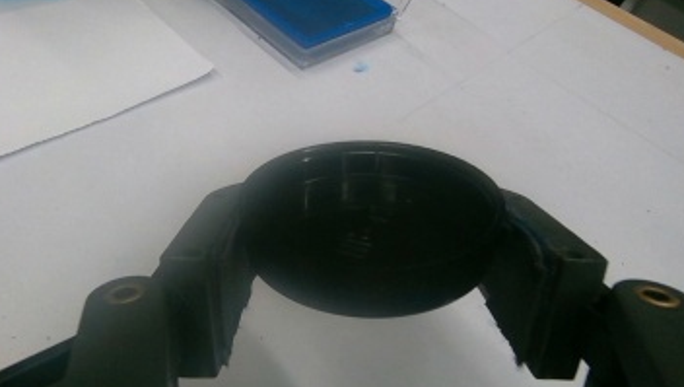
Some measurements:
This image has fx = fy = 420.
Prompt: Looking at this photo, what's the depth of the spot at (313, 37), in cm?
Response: 25 cm from the camera.

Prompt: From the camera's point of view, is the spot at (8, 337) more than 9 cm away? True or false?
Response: true

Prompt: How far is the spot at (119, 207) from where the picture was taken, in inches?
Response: The depth is 7 in.

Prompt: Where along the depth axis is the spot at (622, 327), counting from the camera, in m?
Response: Roughly 0.06 m.

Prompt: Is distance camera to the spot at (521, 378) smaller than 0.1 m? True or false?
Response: false

